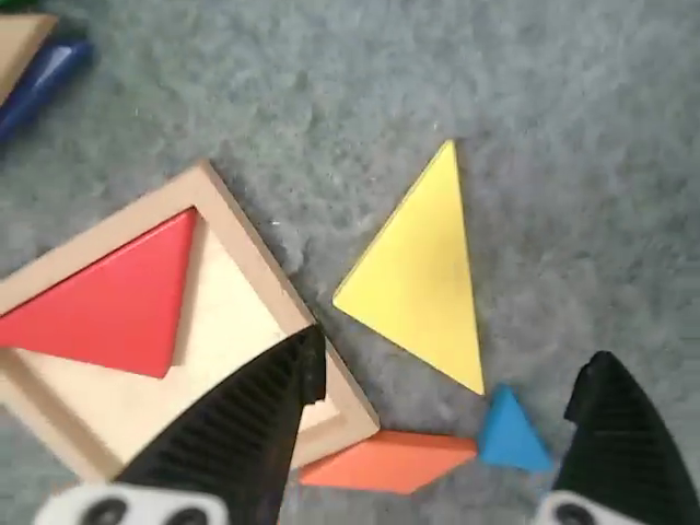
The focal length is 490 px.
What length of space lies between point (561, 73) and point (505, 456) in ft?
0.482

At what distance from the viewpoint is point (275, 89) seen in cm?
15.7

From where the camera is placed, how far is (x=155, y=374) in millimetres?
185

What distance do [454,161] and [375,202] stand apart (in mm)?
30

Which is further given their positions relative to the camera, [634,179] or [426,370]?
[426,370]

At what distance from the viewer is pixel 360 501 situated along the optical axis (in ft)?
0.732

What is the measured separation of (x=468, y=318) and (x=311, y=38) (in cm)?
10.9

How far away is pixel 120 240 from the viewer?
0.167 meters

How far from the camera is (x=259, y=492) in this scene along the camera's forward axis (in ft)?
0.266

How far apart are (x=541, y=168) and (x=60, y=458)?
21.9cm

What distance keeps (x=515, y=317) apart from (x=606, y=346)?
0.039 m

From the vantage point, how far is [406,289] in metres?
0.176

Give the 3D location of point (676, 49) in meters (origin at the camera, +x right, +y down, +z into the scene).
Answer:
(0.098, -0.066, 0.153)

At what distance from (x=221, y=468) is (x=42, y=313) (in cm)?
12.9

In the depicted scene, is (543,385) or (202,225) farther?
(543,385)

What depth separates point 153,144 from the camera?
16.3cm

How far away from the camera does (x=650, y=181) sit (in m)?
0.169

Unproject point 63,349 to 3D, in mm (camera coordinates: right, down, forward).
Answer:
(-108, 31, 180)

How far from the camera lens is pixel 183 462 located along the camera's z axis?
83mm

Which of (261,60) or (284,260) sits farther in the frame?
(284,260)

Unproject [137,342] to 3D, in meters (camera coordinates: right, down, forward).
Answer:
(-0.081, 0.029, 0.180)
